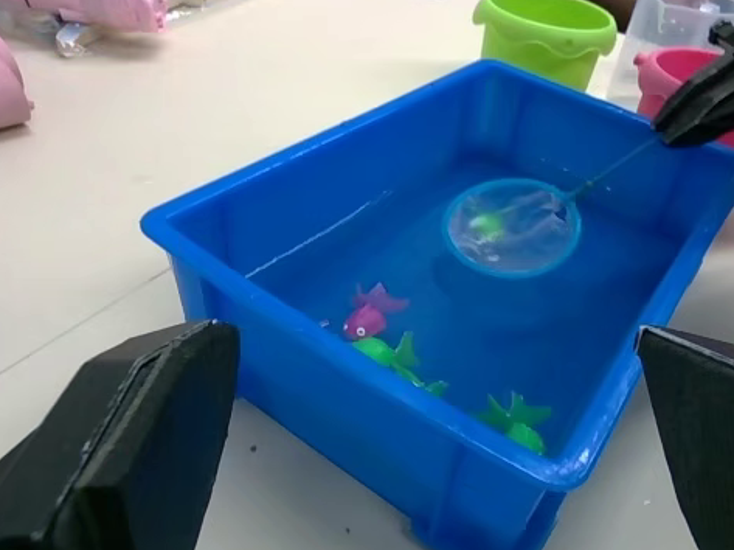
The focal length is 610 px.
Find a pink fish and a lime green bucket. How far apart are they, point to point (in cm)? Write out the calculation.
Pink fish: pixel (367, 322), depth ≈ 30.4 cm
Lime green bucket: pixel (548, 33), depth ≈ 46.3 cm
Offset in the image plane ≈ 25.1 cm
Depth offset = 46.3 - 30.4 = 15.9 cm
Distance = sqrt(offset in the image plane^2 + depth offset^2) = sqrt(25.1^2 + 15.9^2) = 29.7 cm
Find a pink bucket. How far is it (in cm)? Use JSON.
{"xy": [663, 76], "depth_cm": 41.4}
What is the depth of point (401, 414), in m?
0.201
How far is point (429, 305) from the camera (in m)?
0.324
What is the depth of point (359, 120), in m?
0.328
